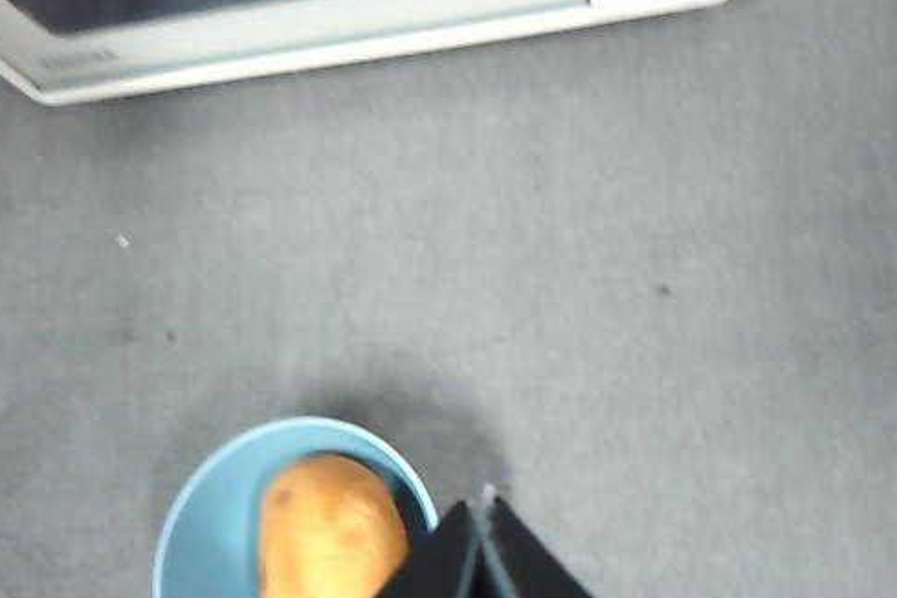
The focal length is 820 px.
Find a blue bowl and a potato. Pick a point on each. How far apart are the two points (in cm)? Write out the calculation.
Blue bowl: pixel (206, 554), depth ≈ 35.2 cm
Potato: pixel (327, 547), depth ≈ 32.0 cm
Gap in the image plane ≈ 5.8 cm
Depth gap = 35.2 − 32.0 = 3.2 cm
Distance = √(gap in the image plane² + depth gap²) = √(5.8² + 3.2²) = 6.6 cm
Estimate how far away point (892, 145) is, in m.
0.379
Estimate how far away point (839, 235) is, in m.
0.373
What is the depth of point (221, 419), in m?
0.407
